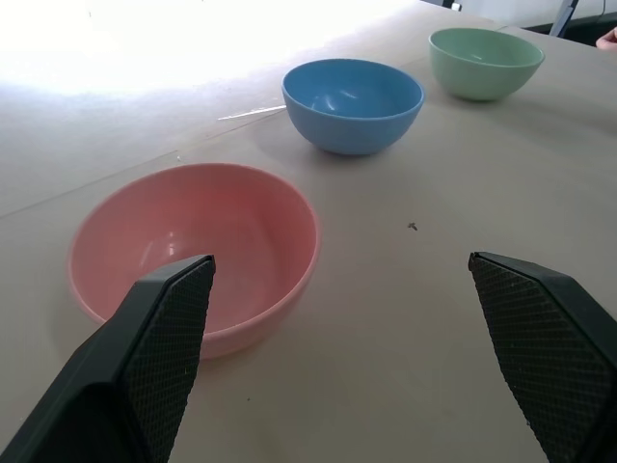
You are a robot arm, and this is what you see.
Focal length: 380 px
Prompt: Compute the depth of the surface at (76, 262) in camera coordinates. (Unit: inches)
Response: 7.7 inches

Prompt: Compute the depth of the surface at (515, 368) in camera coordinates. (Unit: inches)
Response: 3.2 inches

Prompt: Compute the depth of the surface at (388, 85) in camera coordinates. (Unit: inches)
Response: 14.7 inches

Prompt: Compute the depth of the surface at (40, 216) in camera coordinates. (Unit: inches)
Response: 11.1 inches

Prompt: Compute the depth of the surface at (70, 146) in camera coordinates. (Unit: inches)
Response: 13.9 inches

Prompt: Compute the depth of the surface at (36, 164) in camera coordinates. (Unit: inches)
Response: 13.1 inches

